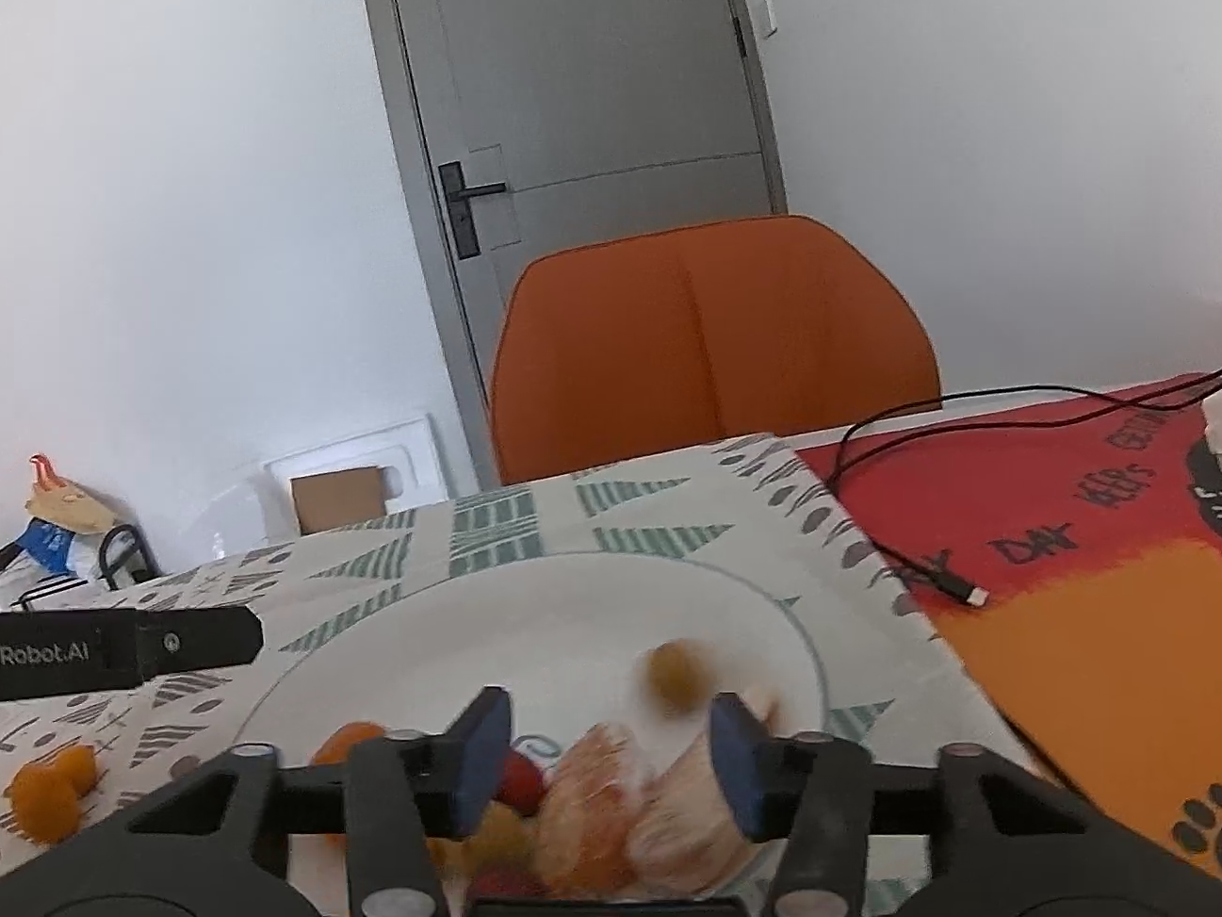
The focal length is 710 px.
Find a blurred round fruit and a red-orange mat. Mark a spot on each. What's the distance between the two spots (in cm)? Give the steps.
Blurred round fruit: at (674, 674), depth ≈ 25.2 cm
Red-orange mat: at (1103, 574), depth ≈ 27.7 cm
Offset across the image ≈ 21.6 cm
Depth offset = 27.7 - 25.2 = 2.5 cm
Distance = √(offset across the image² + depth offset²) = √(21.6² + 2.5²) = 21.7 cm
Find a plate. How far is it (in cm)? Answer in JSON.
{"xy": [493, 620], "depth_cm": 29.6}
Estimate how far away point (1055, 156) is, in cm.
62.7
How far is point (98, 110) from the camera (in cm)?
121.3
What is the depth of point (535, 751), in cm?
24.8
